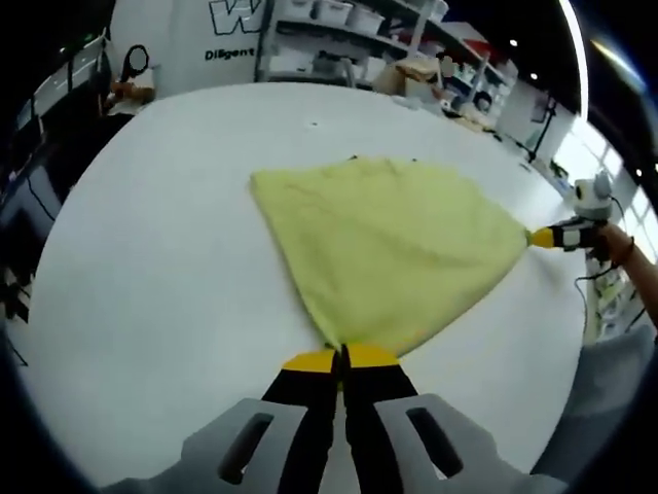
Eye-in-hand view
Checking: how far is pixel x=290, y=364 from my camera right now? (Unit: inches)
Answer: 3.5
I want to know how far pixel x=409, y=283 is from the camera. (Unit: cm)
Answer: 15.3
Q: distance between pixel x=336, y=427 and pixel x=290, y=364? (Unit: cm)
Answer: 5.1
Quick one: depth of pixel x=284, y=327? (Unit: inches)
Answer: 5.0
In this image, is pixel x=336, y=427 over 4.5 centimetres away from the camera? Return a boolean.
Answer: true
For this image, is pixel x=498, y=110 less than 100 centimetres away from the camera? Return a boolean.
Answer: false
